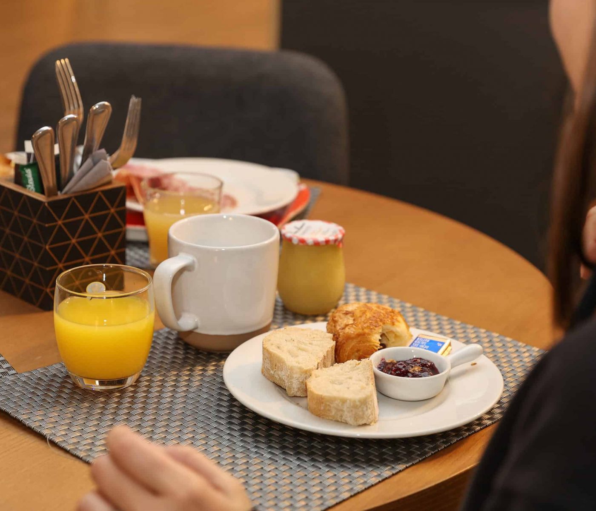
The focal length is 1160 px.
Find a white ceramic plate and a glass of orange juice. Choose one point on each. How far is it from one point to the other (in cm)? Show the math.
White ceramic plate: at (393, 413), depth ≈ 82.2 cm
Glass of orange juice: at (104, 324), depth ≈ 85.1 cm
Offset in the image plane ≈ 21.8 cm
Depth offset = 85.1 - 82.2 = 2.9 cm
Straight-line distance = sqrt(offset in the image plane^2 + depth offset^2) = sqrt(21.8^2 + 2.9^2) = 22.0 cm
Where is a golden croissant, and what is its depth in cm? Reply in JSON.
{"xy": [366, 330], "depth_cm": 88.1}
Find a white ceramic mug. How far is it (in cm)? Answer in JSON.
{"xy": [219, 279], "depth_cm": 90.1}
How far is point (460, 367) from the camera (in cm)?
88.0
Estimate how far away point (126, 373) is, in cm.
85.9
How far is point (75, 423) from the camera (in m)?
0.813
